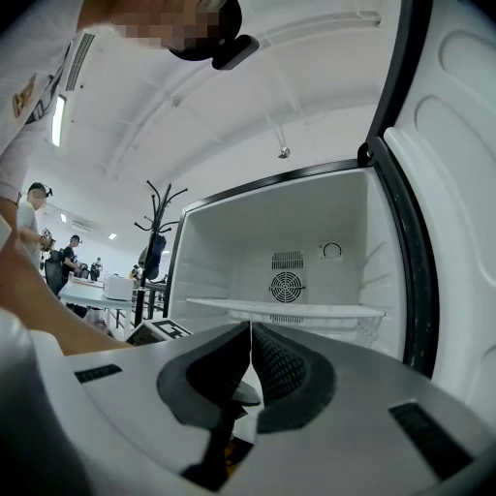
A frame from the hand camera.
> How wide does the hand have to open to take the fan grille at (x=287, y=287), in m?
0.086 m.
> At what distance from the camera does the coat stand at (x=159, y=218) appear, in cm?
101.2 cm.
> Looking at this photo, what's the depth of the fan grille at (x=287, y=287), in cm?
39.1 cm.
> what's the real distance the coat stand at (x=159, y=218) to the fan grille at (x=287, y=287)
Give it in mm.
1071 mm.
